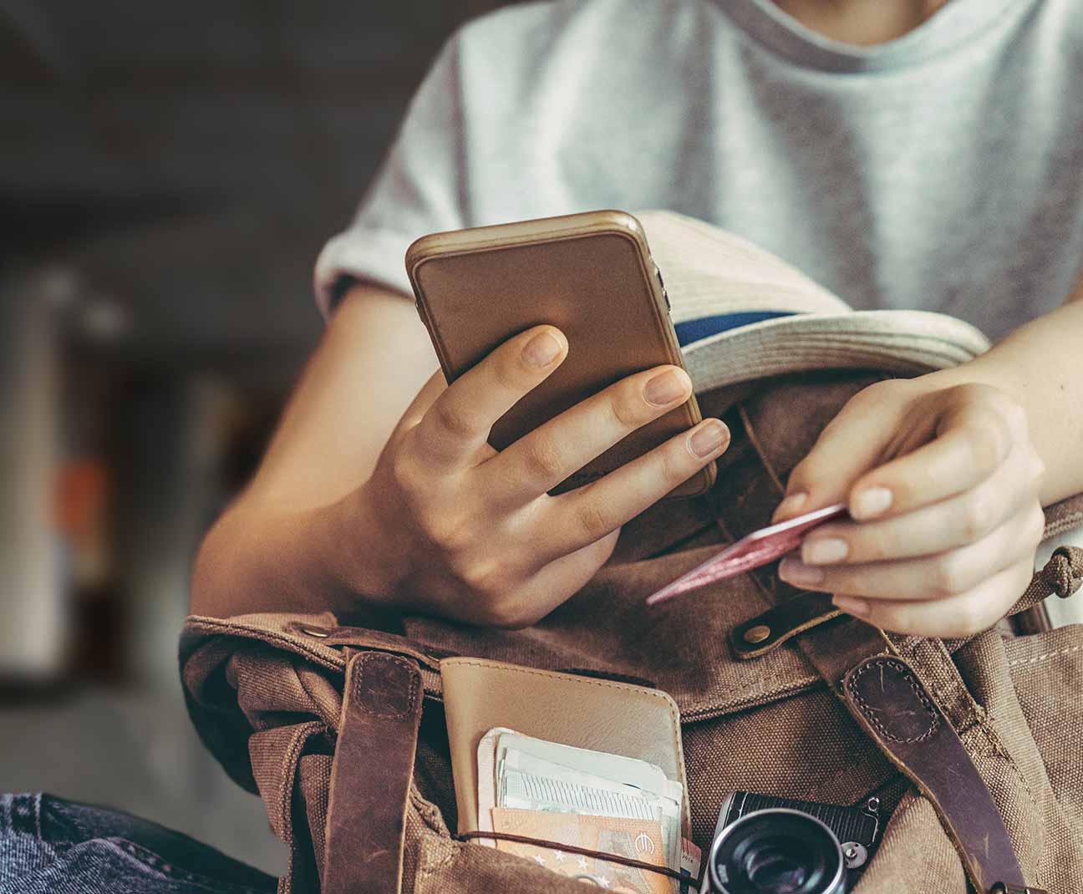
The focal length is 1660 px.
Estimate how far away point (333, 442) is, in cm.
74.8
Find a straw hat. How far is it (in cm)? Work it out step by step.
Position in the image: (783, 315)
Endpoints: (663, 276), (984, 351)
Span in pixels = √((984 − 663)² + (351 − 276)²) = 330 px
Actual span ≈ 12.6 cm
Distance from the camera = focal length × actual span ÷ span in pixels = 1660 × 12.6 ÷ 330 = 63.4 cm
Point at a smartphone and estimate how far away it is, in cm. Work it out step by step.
Position in the image: (566, 297)
Endpoints: (436, 233), (714, 464)
Span in pixels = √((714 − 436)² + (464 − 233)²) = 361 px
Actual span ≈ 12.2 cm
Distance from the camera = focal length × actual span ÷ span in pixels = 1660 × 12.2 ÷ 361 = 56.1 cm
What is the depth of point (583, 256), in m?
0.549
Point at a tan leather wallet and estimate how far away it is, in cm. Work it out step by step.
Position in the image: (555, 718)
Endpoints: (444, 710), (678, 729)
Span in pixels = √((678 − 444)² + (729 − 710)²) = 235 px
Actual span ≈ 8.2 cm
Distance from the camera = focal length × actual span ÷ span in pixels = 1660 × 8.2 ÷ 235 = 57.9 cm
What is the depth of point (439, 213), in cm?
83.6
